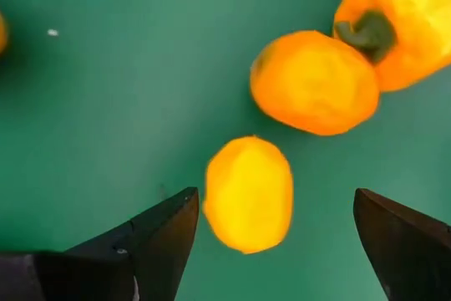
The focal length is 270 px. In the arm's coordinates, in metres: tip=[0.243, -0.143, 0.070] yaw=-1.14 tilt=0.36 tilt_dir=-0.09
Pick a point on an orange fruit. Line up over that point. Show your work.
Orange fruit: pixel (249, 176)
Where the gripper would land: (251, 187)
Error right in the picture: about -0.002 m
Error up in the picture: about 0.006 m
Picture right, in the arm's axes = (cos(yaw), sin(yaw)) = (cos(-1.14), sin(-1.14)) = (0.418, -0.909)
Picture up, in the arm's axes = (-sin(yaw), cos(yaw)) = (0.909, 0.418)
Move = error right * picture right + error up * picture up = -0.002 * (0.418, -0.909) + 0.006 * (0.909, 0.418) = (0.005, 0.004) m
Goal = tip + move = (0.243, -0.143) + (0.005, 0.004) = (0.248, -0.139) m
Length of the move = sqrt(0.005^2 + 0.004^2) = 0.006 m
Lined up before the move (within 0.02 m)? 0.006 < 0.02, so yes
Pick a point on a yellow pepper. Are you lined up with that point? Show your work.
Yellow pepper: pixel (412, 34)
Where the gripper would land: (251, 187)
Error right in the picture: about 0.083 m
Error up in the picture: about 0.080 m
Picture right, in the arm's axes = (cos(yaw), sin(yaw)) = (cos(-1.14), sin(-1.14)) = (0.418, -0.909)
Picture up, in the arm's axes = (-sin(yaw), cos(yaw)) = (0.909, 0.418)
Move = error right * picture right + error up * picture up = 0.083 * (0.418, -0.909) + 0.080 * (0.909, 0.418) = (0.107, -0.042) m
Goal = tip + move = (0.243, -0.143) + (0.107, -0.042) = (0.350, -0.185) m
Length of the move = sqrt(0.107^2 + (-0.042)^2) = 0.115 m
Lined up (within 0.02 m)? 0.115 >= 0.02, so no
